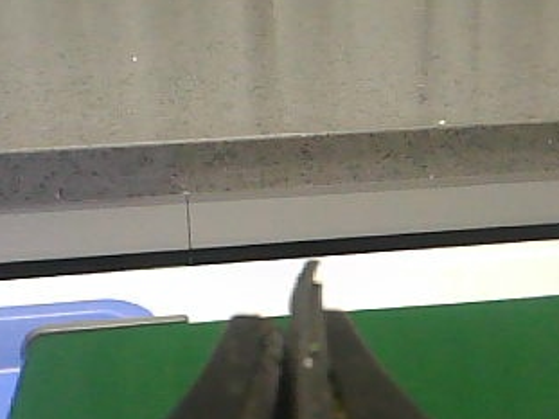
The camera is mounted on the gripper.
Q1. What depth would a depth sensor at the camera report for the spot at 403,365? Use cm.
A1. The spot at 403,365 is at a depth of 40.3 cm.

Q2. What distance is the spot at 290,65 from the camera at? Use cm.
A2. As far as I can tell, the spot at 290,65 is 72.0 cm from the camera.

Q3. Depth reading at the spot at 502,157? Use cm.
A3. Measured from the camera, the spot at 502,157 is 59.9 cm away.

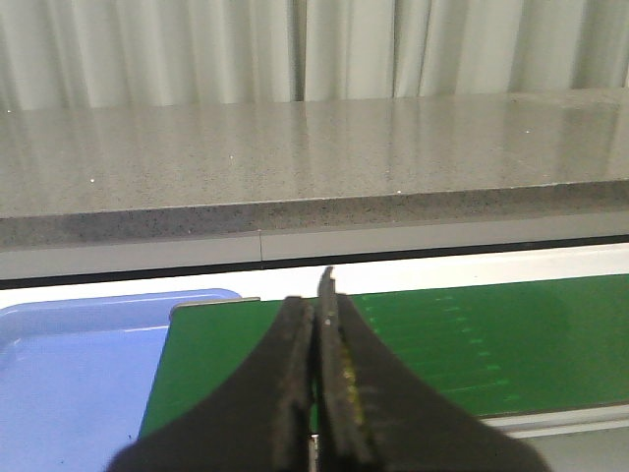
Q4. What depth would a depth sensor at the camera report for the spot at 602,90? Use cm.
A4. The spot at 602,90 is at a depth of 114.5 cm.

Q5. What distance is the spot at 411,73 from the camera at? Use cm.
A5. As far as I can tell, the spot at 411,73 is 112.8 cm from the camera.

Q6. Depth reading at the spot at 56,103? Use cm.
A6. Measured from the camera, the spot at 56,103 is 110.6 cm away.

